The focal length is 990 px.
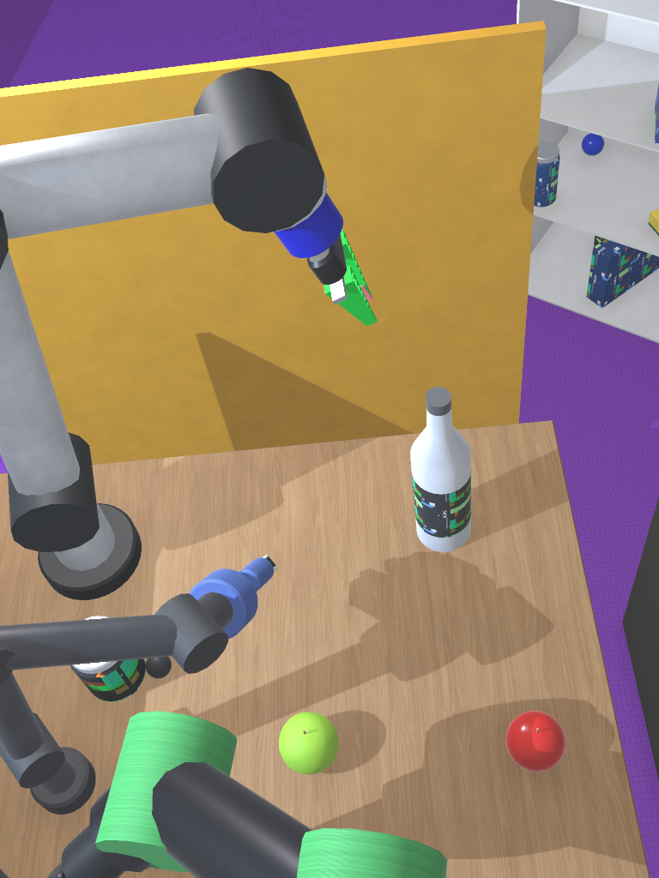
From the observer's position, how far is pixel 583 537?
221.1 cm

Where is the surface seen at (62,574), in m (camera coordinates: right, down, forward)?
(-0.372, 0.188, 1.377)

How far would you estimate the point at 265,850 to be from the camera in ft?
2.50

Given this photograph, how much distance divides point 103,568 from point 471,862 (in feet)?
2.02

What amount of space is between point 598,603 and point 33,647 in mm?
1451

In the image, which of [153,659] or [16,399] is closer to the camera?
[16,399]

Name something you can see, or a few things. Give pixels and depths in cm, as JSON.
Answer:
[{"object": "bottle", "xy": [441, 478], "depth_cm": 121.8}]

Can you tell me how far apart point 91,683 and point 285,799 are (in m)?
0.28

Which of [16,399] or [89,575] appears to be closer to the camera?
[16,399]

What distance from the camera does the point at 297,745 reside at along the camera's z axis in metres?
1.17

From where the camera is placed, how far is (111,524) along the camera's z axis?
1416 mm

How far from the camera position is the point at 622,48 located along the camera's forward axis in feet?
7.55

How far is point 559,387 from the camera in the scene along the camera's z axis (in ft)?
8.07

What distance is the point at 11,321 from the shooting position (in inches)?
39.51

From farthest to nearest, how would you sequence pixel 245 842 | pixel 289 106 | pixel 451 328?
pixel 451 328 > pixel 289 106 > pixel 245 842

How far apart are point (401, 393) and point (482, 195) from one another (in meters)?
0.49

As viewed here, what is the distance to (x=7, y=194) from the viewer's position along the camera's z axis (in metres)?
0.89

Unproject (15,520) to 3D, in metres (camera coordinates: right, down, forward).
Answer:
(-0.388, 0.100, 1.222)
